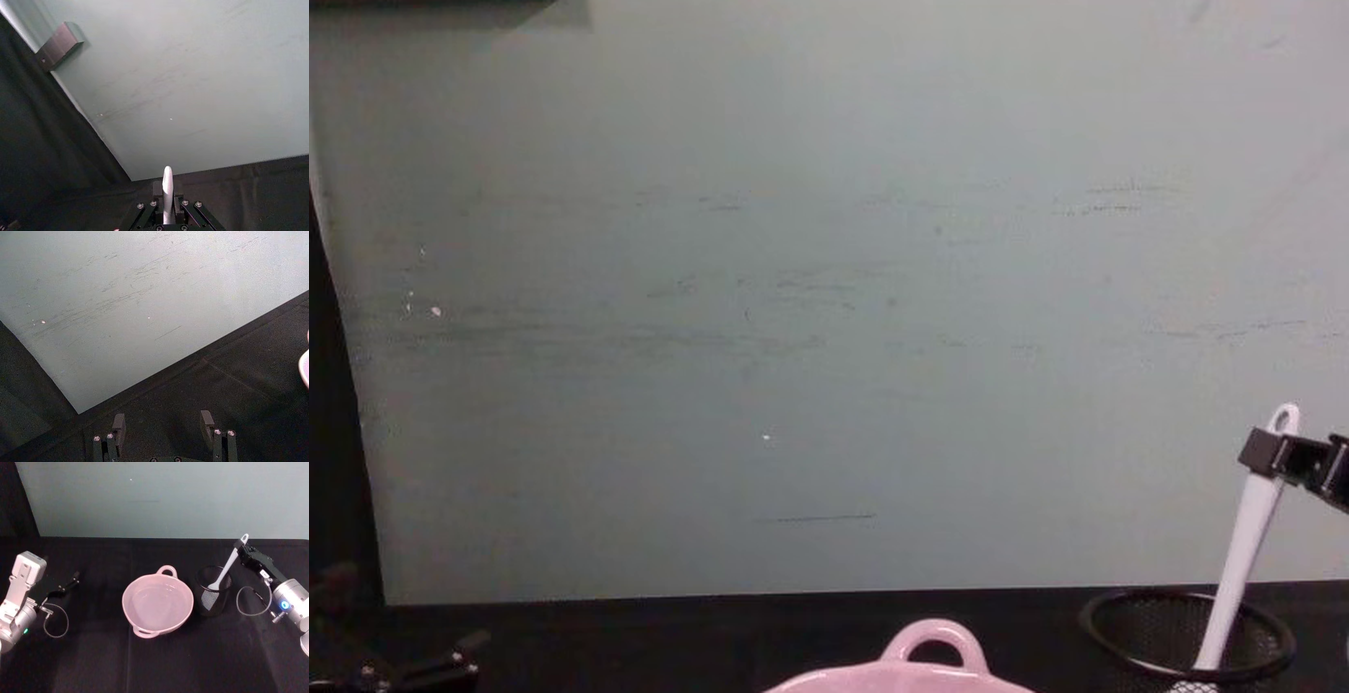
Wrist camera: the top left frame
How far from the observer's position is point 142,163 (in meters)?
0.96

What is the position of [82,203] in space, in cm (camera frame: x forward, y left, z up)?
(61.0, 23.3, -28.4)

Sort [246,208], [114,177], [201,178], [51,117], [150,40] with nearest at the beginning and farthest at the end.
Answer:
[246,208], [201,178], [150,40], [51,117], [114,177]

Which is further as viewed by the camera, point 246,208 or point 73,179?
point 73,179

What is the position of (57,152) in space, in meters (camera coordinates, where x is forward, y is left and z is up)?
(0.887, 0.456, -0.172)

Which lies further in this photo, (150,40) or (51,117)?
(51,117)

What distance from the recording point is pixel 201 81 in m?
0.65

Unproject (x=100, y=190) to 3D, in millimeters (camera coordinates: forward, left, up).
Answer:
(618, 175, -246)

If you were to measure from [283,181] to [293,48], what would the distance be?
394 millimetres

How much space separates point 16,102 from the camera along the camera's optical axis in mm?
802

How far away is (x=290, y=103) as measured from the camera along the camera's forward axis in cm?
57.9

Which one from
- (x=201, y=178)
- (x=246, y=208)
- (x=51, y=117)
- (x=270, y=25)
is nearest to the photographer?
(x=246, y=208)

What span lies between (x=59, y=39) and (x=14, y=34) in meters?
0.25

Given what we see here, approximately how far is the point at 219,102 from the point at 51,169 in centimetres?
78.9

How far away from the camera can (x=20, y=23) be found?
0.82m

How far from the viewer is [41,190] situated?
0.84m

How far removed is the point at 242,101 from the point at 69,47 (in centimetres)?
67.8

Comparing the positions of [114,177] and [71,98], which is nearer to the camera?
[71,98]

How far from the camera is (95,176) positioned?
965 millimetres

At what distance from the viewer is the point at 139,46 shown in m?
0.68

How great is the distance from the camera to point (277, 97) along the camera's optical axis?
1.920 feet

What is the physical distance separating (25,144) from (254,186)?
0.88 metres

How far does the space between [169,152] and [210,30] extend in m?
0.53
